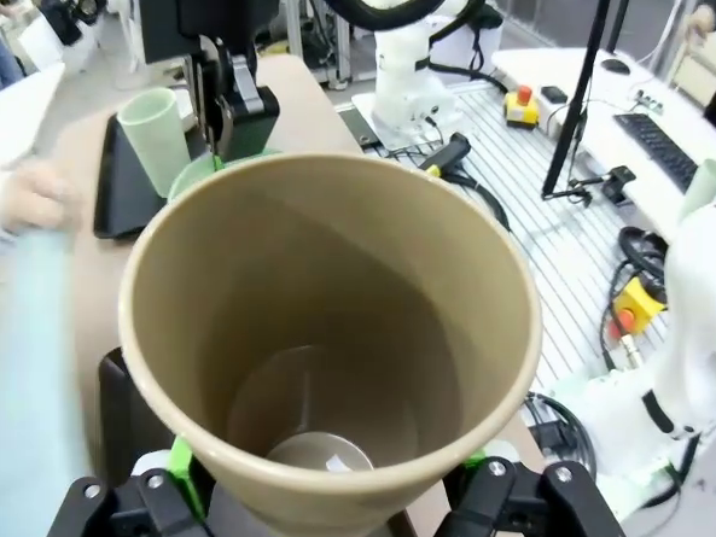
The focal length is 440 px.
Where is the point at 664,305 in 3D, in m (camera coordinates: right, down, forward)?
(0.503, 0.057, 0.595)

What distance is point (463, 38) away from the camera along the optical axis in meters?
2.129

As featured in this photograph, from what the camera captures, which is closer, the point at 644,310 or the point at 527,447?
the point at 527,447

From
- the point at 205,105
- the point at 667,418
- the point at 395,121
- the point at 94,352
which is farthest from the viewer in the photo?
the point at 395,121

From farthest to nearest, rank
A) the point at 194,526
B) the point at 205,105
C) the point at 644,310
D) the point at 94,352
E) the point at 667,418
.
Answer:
the point at 644,310 → the point at 94,352 → the point at 667,418 → the point at 205,105 → the point at 194,526

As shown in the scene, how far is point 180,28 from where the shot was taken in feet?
0.651

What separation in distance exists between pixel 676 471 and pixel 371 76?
2.608 metres

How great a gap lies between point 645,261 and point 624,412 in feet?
1.129

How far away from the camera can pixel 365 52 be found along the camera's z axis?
275.7cm

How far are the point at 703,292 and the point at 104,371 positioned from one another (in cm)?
62.7

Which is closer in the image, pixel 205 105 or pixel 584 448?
pixel 205 105

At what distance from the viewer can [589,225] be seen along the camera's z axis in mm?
805

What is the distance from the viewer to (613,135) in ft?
2.949

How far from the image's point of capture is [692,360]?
12.81 inches

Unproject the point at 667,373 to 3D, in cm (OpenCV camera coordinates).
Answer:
(32.4, 10.7, 36.9)

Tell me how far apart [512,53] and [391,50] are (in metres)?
0.509

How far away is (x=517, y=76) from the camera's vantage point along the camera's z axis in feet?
3.418

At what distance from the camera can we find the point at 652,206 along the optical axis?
2.509 feet

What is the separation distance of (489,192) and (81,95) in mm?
3026

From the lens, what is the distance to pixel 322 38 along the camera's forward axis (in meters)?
2.391

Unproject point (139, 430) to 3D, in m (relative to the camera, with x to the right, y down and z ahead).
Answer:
(-0.247, 0.181, 0.429)

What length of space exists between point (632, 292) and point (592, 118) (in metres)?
0.534

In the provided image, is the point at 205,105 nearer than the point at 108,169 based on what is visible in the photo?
Yes
